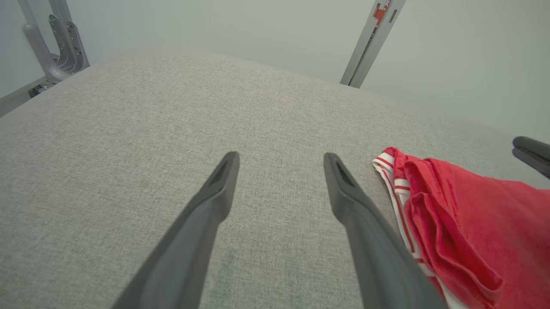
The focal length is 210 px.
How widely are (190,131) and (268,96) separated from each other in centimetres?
13.2

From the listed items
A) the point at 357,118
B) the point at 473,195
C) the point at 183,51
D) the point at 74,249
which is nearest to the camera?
the point at 74,249

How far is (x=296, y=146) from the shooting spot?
0.247 metres

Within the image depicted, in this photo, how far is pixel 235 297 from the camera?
14.1cm

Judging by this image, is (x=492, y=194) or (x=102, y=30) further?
(x=102, y=30)

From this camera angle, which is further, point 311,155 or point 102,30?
point 102,30

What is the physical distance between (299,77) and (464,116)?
2.453 feet

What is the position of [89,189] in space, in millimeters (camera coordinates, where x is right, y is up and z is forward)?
(-156, -37, 168)

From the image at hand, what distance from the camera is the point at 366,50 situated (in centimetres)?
66.5

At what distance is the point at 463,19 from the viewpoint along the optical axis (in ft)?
1.859

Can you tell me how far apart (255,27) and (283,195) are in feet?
2.058

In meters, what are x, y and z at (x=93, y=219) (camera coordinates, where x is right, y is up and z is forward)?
(-0.141, -0.056, 0.154)

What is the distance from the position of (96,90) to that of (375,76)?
2.449ft

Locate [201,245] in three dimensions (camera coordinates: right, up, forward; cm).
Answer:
(-2.4, -3.2, 6.6)

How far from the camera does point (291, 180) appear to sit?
213 millimetres

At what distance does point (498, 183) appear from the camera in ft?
0.674

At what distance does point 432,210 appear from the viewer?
0.169 m

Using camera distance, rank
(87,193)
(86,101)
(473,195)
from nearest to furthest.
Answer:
(87,193)
(473,195)
(86,101)

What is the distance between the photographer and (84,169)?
0.588 feet

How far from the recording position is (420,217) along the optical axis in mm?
178

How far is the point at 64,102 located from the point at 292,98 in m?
0.297

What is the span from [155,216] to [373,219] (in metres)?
0.164

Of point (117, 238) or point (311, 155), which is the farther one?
point (311, 155)
